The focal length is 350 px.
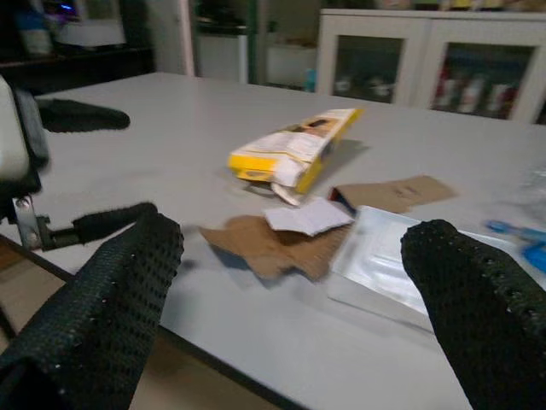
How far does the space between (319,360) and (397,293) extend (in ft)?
0.235

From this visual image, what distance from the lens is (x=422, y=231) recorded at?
8.9cm

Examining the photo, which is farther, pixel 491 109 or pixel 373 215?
pixel 491 109

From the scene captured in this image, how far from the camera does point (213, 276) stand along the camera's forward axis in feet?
0.925

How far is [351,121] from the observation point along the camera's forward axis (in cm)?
46.7

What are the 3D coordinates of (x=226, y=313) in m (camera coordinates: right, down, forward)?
(-0.033, 0.080, 0.249)

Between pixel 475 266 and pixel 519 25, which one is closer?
pixel 475 266

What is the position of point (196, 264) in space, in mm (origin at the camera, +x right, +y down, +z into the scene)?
(-64, 53, 294)

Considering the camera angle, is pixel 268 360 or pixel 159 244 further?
pixel 268 360

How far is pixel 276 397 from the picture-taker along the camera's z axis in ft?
0.652

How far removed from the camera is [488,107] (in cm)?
108.8

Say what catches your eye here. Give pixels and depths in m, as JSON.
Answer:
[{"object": "white paper scrap", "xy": [310, 216], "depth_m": 0.327}, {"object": "torn brown cardboard", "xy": [273, 243], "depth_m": 0.304}, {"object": "flat white packet", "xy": [387, 269], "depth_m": 0.250}]

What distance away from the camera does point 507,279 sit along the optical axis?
0.213 feet

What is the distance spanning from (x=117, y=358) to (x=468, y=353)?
70mm

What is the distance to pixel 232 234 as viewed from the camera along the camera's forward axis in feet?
1.008

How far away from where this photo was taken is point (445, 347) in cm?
8.0

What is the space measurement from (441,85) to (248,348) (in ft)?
3.819

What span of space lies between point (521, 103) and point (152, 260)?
1.229 m
